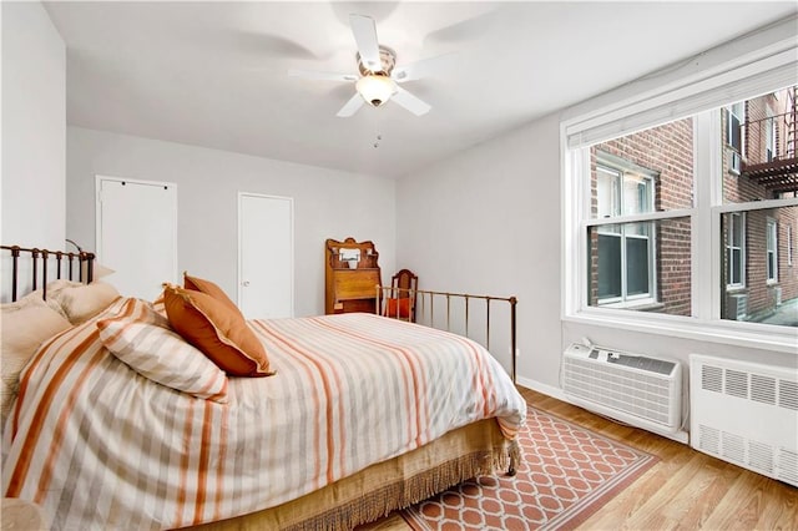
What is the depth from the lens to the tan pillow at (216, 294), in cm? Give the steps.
Opposite edges: (184, 282), (241, 312)
Actual size across the line of sight ≈ 34.8 cm
Size in the image = √((241 − 184)² + (312 − 282)²) = 64 px
Focal length ≈ 330 px
Depth = focal length × actual size / size in the image = 330 × 34.8 / 64 = 179.4 cm
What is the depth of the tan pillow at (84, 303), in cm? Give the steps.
Opposite edges: (65, 318), (111, 285)
Actual size across the line of sight ≈ 27.4 cm
Size in the image = √((111 − 65)² + (318 − 285)²) = 57 px
Depth = focal length × actual size / size in the image = 330 × 27.4 / 57 = 158.6 cm
